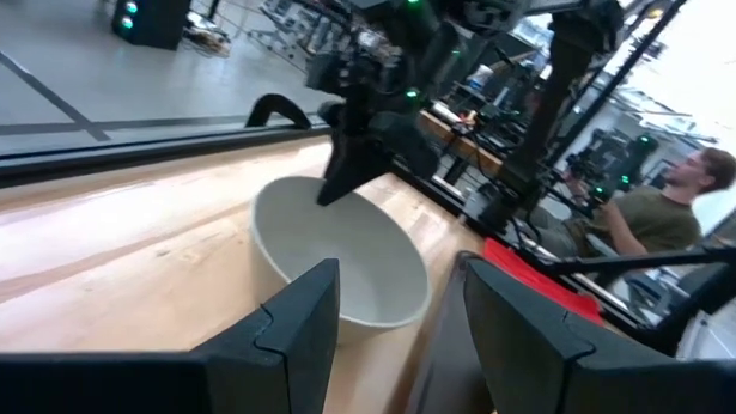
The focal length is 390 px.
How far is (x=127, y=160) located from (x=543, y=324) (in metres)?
0.410

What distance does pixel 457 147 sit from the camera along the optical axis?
1781 mm

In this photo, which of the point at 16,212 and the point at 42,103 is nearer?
the point at 16,212

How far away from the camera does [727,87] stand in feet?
12.531

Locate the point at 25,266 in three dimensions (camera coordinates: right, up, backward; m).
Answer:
(-0.218, -0.038, -0.246)

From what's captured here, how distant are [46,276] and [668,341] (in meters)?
0.882

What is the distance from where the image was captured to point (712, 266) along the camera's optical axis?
0.654m

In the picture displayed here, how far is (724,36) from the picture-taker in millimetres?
3727

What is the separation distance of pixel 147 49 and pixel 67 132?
1.780m

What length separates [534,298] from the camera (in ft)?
0.261

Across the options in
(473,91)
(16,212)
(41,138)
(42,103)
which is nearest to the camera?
(16,212)

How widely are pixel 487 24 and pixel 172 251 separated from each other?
1.107ft

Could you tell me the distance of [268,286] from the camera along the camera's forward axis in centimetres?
27.0

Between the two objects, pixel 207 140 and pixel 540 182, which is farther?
pixel 540 182

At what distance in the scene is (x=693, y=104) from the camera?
3972 millimetres

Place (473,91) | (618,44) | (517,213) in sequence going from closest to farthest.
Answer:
(618,44)
(517,213)
(473,91)

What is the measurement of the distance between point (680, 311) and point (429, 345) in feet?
1.885

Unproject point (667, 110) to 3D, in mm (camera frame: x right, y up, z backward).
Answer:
(3157, 1017, -4027)

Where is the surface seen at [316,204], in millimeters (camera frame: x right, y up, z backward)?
(-51, 3, -387)

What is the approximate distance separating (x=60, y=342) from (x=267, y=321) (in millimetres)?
225

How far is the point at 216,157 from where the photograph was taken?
0.480 m

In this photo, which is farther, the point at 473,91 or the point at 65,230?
the point at 473,91

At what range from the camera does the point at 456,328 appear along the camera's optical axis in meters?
0.428
